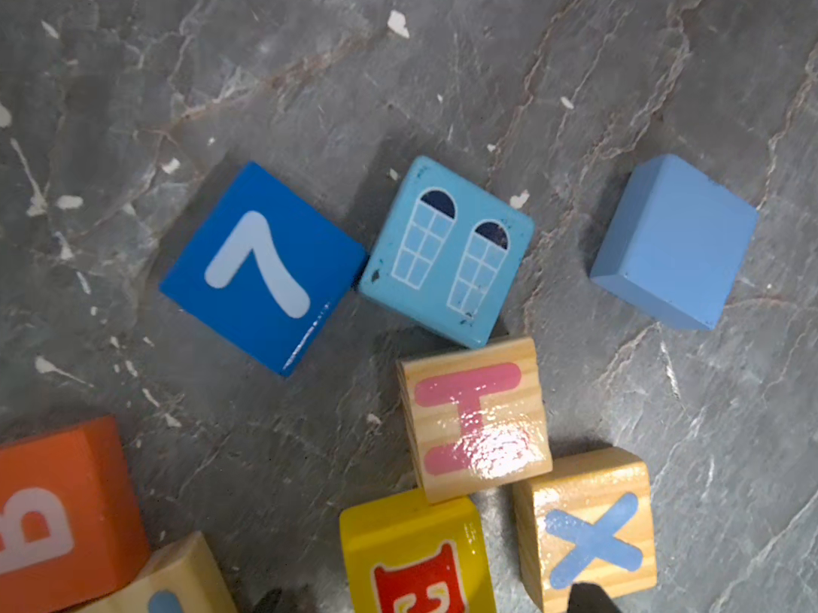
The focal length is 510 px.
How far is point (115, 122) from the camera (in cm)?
10.4
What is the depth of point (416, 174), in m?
0.099
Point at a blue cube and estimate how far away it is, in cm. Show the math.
Pixel: (677, 239)
Edge pixels: (614, 217), (739, 269)
Size in pixels = sqrt((739 - 614)^2 + (269 - 217)^2) = 135 px
Physical size ≈ 3.2 cm
Depth = focal length * physical size / size in pixels = 510 * 3.2 / 135 = 12.1 cm
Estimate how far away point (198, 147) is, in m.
0.107
